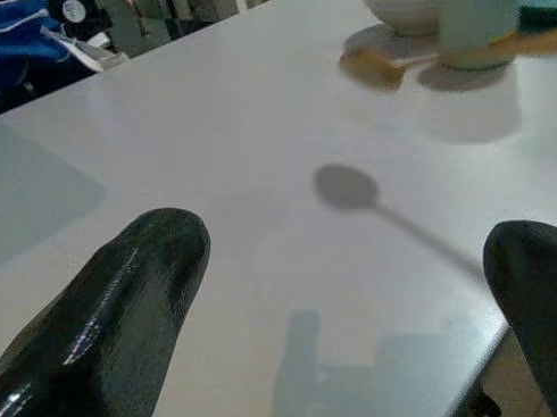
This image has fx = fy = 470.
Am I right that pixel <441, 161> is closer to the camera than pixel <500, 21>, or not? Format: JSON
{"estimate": true}
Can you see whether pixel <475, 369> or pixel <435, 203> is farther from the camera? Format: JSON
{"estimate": "pixel <435, 203>"}
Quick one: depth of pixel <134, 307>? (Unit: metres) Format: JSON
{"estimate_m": 0.071}
